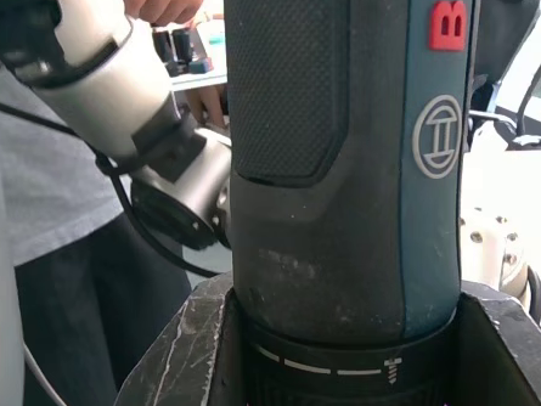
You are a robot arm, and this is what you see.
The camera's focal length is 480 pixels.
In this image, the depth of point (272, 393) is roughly 0.08 m.
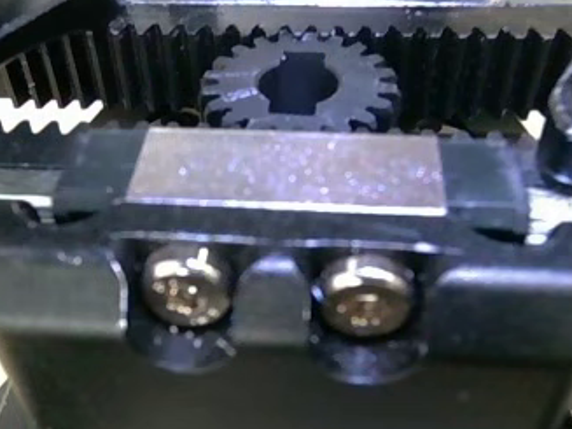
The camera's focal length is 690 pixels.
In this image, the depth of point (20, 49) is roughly 0.06 m.
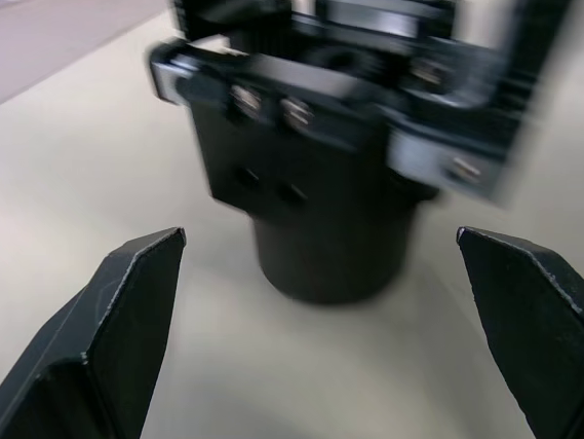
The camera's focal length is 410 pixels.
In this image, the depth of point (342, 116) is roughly 0.07 m.
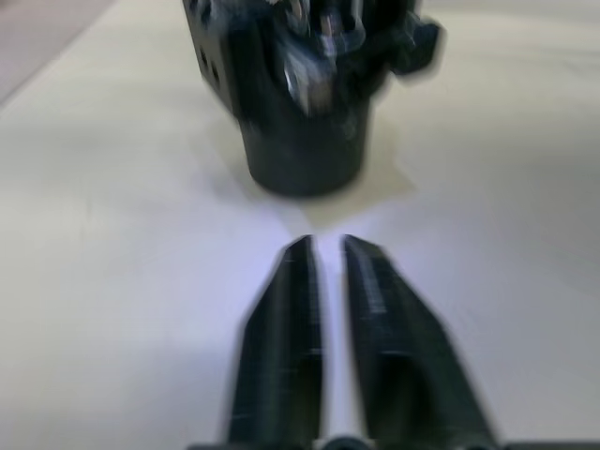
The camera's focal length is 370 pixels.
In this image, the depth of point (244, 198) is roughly 0.14 m.
